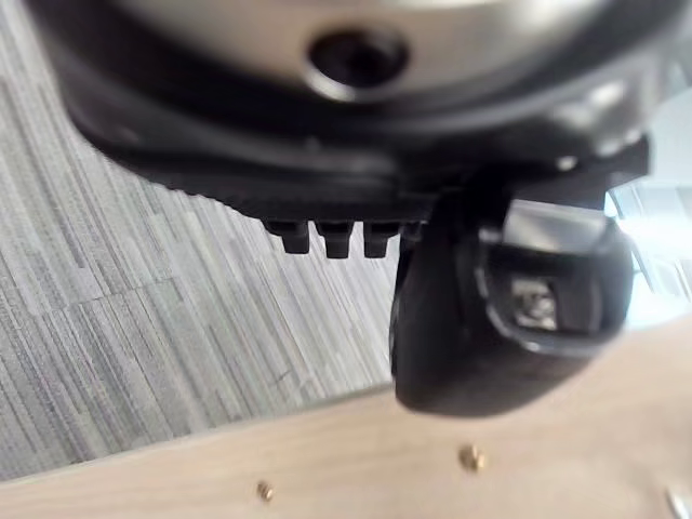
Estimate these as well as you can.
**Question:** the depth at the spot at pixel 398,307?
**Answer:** 8.6 centimetres.

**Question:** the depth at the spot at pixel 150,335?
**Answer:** 76.7 centimetres.

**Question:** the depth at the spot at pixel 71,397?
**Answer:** 59.6 centimetres.

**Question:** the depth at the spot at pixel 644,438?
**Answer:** 7.6 centimetres.

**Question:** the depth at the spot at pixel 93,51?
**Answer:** 4.7 centimetres.

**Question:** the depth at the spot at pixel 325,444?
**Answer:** 11.3 centimetres.

